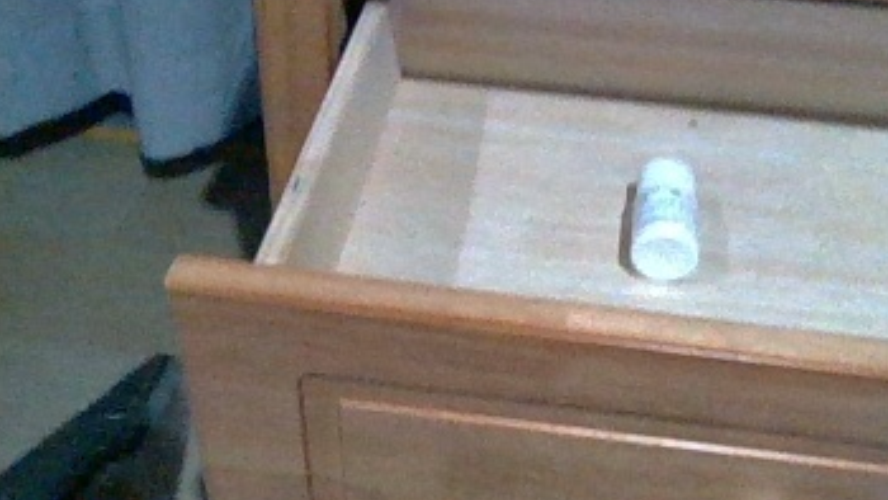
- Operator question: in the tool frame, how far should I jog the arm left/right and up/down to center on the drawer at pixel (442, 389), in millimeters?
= left by 18, then down by 131
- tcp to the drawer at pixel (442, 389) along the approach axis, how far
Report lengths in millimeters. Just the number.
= 151
